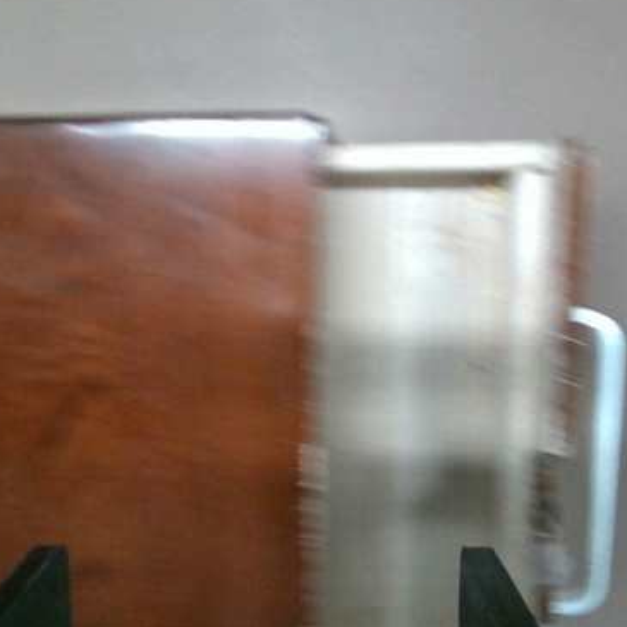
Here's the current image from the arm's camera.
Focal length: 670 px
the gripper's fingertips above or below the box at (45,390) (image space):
below
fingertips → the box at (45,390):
177 mm
